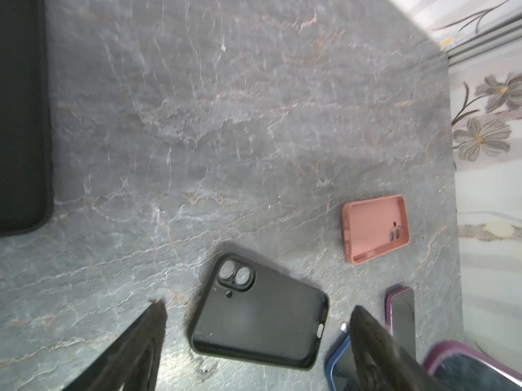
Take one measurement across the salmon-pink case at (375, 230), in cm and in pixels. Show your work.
Real size ≈ 7.7 cm
Endpoints: (370, 199), (379, 255)
Size in pixels = √((379 − 370)² + (255 − 199)²) = 57 px
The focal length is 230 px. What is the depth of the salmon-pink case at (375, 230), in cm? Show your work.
Distance = focal length × real size ÷ size in pixels = 230 × 7.7 ÷ 57 = 31.1 cm
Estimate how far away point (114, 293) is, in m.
0.154
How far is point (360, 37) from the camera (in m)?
0.341
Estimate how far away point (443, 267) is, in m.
0.463
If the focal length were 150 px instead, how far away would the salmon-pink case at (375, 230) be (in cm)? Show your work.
Distance = focal length × real size ÷ size in pixels = 150 × 7.7 ÷ 57 = 20.3 cm
